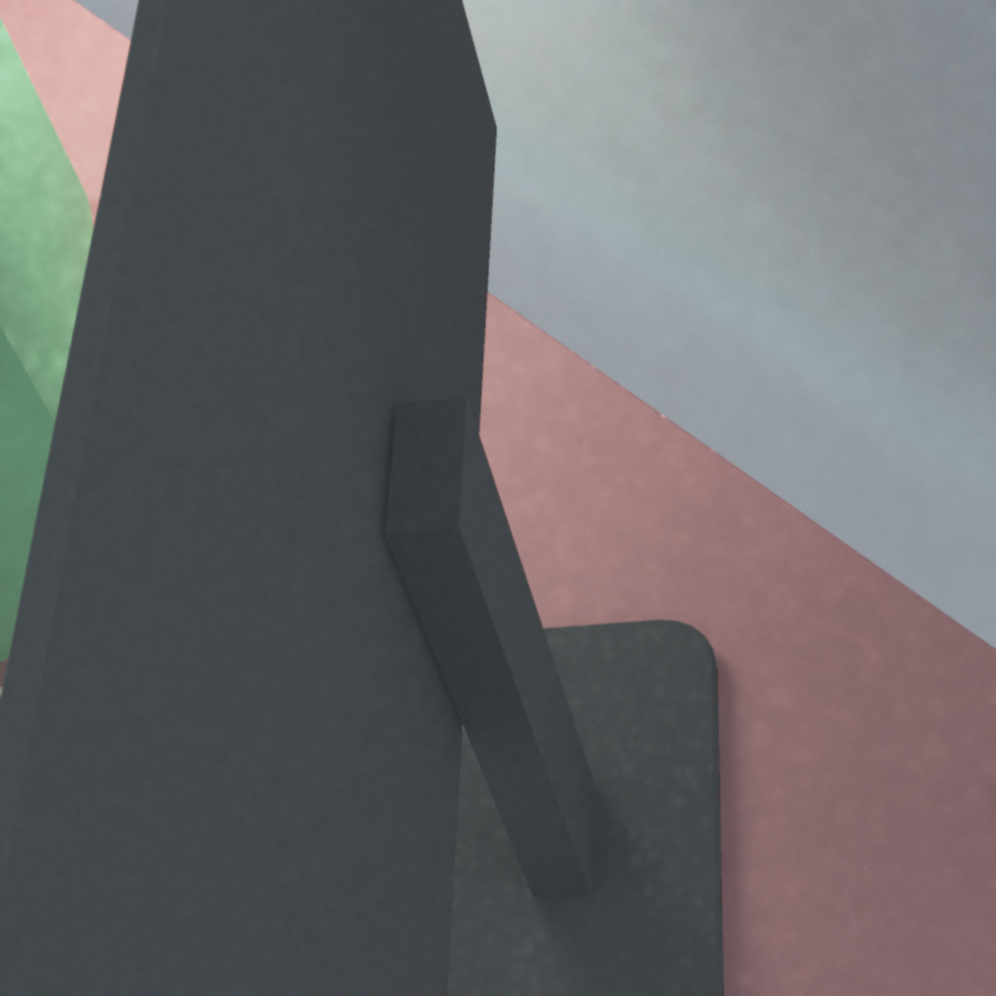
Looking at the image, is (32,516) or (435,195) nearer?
(435,195)

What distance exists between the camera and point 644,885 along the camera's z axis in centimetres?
95.8

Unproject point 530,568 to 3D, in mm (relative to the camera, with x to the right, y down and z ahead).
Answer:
(15, 33, 1079)

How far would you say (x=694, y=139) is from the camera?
1091 millimetres

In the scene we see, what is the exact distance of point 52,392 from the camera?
3.294ft

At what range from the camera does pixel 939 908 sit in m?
0.937

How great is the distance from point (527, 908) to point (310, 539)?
34.5 cm

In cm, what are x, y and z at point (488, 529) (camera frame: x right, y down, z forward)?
(-0.3, 1.1, 79.9)

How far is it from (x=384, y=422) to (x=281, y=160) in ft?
0.426

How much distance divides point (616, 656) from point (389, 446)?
0.282 meters

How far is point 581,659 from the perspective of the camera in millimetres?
1031

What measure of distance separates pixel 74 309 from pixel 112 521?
64.6 centimetres

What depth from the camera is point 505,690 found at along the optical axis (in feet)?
2.724

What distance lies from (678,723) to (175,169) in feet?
1.628

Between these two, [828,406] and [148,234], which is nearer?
[148,234]

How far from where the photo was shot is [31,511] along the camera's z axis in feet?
3.379

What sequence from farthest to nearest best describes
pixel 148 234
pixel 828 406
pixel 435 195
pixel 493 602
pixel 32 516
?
pixel 828 406 → pixel 32 516 → pixel 435 195 → pixel 493 602 → pixel 148 234

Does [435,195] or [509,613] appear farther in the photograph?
[435,195]

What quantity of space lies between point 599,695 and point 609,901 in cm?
10.2

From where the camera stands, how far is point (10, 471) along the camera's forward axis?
39.63 inches

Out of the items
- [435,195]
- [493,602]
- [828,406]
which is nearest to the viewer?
[493,602]

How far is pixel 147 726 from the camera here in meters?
0.515

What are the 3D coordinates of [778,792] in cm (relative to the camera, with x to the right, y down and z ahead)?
(12.1, 12.7, 98.3)
